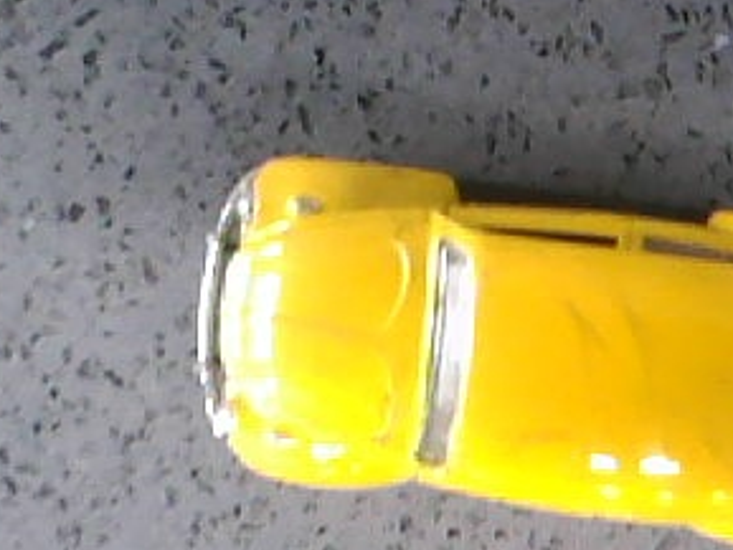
The nearer to the camera, of pixel (541,160) and pixel (511,366), is pixel (511,366).
distance from pixel (541,160) to pixel (541,520) is roughly 6 centimetres
Of the two, pixel (686,442) and pixel (612,525), the one nearest the camera is pixel (686,442).
From the lens, pixel (163,530) is about 21 centimetres away.
Pixel (541,520) appears at a camera distance of 20 centimetres.
The camera's distance to pixel (577,351) comes out to 16 centimetres.
The distance separating pixel (612,525) and pixel (163,530) is roughly 7 centimetres.
